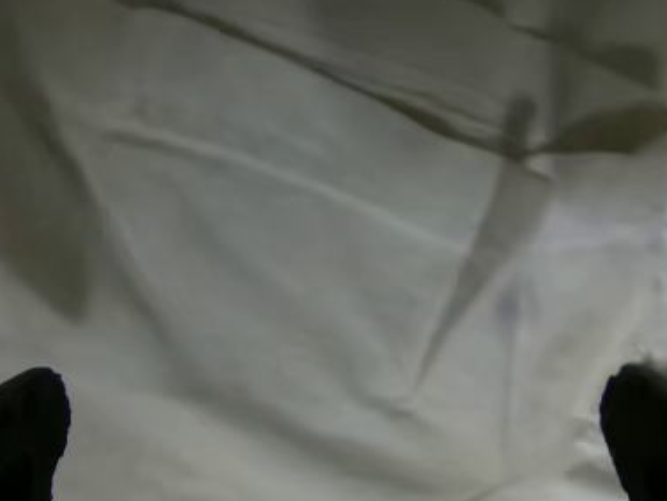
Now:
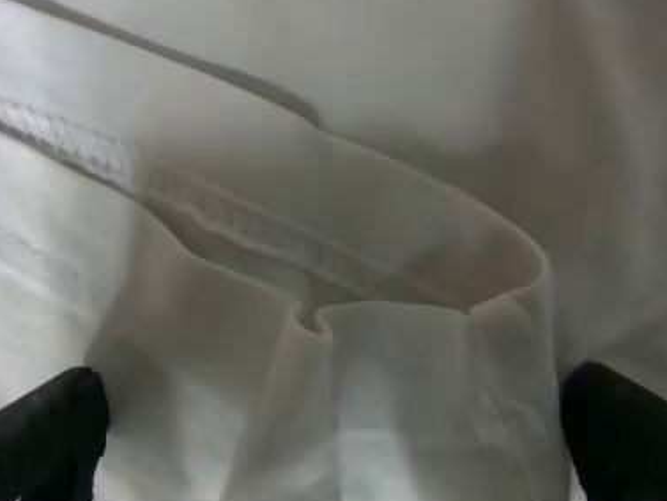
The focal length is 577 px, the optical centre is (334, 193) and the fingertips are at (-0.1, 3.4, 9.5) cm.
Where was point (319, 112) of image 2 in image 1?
[503, 4]
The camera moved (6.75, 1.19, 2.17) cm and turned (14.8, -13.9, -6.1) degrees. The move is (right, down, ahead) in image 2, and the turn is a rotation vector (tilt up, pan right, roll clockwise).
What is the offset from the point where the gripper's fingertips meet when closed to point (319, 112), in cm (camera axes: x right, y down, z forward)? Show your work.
Same point in image 1: (503, 4)
Lens distortion: small
Without the rotation = (503, 4) rotated by (-14.8, 13.9, 6.1) degrees = (671, 176)
Parallax in x = 671 − 319 = 352 px
Pixels from centre = 671 − 334 = 337 px
Depth = (focal length × move right − pixels from centre × move ahead) ÷ parallax = (577 × 6.75 − 337 × 2.17) ÷ 352 = (3894.75 − 731.29) ÷ 352 = 3163.46 ÷ 352 = 9.0 cm
Right of the camera = (x − centre x) × depth ÷ focal length = (319 − 334) × 9.0 ÷ 577 = -0.2 cm
Down from the camera = (y − centre y) × depth ÷ focal length = (112 − 193) × 9.0 ÷ 577 = -1.3 cm
From the fingertips = (right, down, depth) − fingertips = (-0.2, -1.3, 9.0) − (-0.1, 3.4, 9.5) = (-0.1, -4.7, -0.5) cm
Would the fingertips close on that exact spot? no
